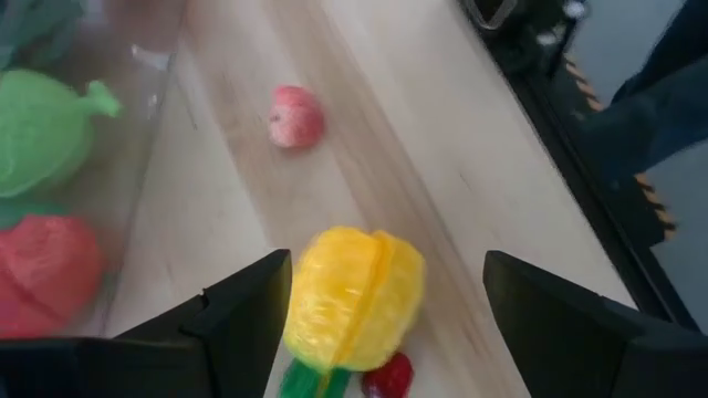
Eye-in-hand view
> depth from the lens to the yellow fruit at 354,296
about 0.120 m
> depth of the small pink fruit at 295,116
about 0.156 m
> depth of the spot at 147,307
about 0.157 m
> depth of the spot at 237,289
about 0.077 m
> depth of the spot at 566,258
about 0.168 m
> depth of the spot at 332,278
about 0.121 m
